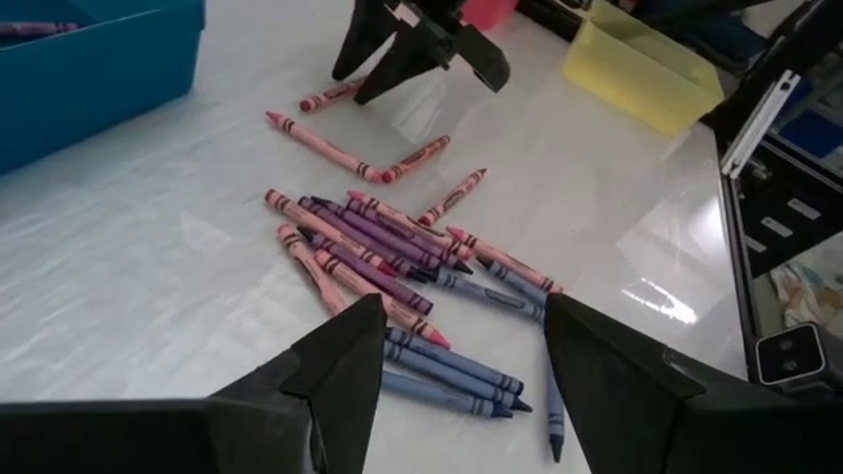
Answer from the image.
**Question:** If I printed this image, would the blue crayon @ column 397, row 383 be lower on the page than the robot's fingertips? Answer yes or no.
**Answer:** Yes.

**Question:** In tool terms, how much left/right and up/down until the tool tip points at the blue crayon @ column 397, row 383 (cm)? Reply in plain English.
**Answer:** Relative to where the gripper currently aims, the blue crayon @ column 397, row 383 lies 2.4 centimeters to the left and 8.4 centimeters down.

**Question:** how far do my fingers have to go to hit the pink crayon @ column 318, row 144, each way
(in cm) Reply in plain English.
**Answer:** I can touch the pink crayon @ column 318, row 144 with my fingertips by moving 8.7 centimeters to the left, 1.8 centimeters up and 21.1 centimeters forward.

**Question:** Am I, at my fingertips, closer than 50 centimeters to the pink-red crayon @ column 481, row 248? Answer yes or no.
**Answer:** Yes.

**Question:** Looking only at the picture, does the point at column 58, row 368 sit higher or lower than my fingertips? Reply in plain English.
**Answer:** In the picture, the point at column 58, row 368 appears lower than the fingertips.

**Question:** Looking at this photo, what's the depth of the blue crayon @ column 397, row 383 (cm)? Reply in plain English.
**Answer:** The camera's distance to the blue crayon @ column 397, row 383 comes out to 21.3 centimeters.

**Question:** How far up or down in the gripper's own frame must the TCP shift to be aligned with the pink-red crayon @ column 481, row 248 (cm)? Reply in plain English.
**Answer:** The gripper's vertical error to the pink-red crayon @ column 481, row 248, expressed in its own frame, is 4.9 centimeters down.

